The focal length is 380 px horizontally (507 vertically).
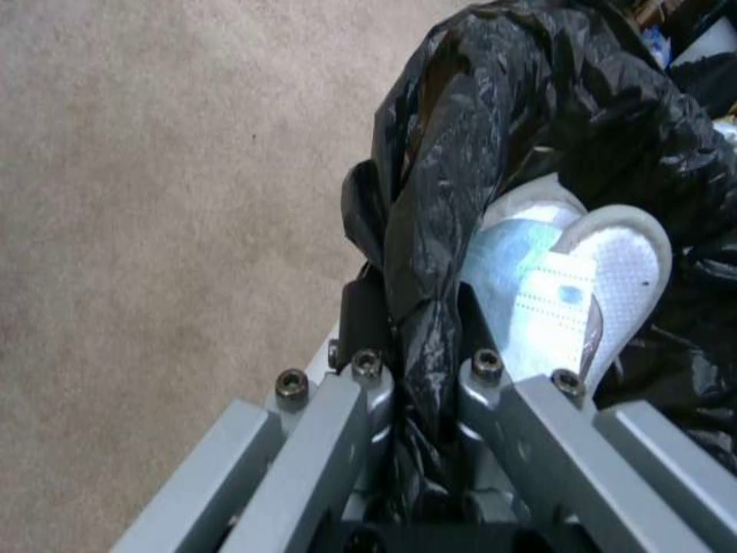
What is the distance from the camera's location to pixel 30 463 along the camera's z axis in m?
0.354

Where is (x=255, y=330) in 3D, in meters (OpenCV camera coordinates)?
(-0.160, 0.056, 0.517)

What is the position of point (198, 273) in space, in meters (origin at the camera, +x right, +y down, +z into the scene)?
(-0.232, -0.003, 0.502)

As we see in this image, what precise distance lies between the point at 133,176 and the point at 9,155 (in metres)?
0.123

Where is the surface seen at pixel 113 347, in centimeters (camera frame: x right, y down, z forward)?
(-29.4, 6.1, 42.2)

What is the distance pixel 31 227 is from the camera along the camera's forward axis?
41.8 cm

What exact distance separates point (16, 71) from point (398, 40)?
800mm

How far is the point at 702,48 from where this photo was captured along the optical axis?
9.229 ft

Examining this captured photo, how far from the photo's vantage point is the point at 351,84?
2.713 ft

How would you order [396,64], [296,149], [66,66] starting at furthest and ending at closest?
[396,64] → [296,149] → [66,66]

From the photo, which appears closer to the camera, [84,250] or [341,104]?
[84,250]

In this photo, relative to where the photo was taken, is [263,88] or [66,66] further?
[263,88]

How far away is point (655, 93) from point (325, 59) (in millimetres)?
746

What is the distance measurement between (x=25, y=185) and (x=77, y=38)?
199mm

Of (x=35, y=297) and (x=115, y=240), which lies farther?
(x=115, y=240)

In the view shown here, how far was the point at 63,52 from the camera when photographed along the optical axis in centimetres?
50.8

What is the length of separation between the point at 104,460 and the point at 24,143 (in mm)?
305

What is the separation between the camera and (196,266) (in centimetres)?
50.4

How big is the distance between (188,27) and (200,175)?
23.4 centimetres

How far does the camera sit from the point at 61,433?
1.221 feet

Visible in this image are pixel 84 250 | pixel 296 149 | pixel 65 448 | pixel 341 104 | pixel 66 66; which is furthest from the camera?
pixel 341 104

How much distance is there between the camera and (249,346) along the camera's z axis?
1.657 feet

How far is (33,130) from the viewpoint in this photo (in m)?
0.454
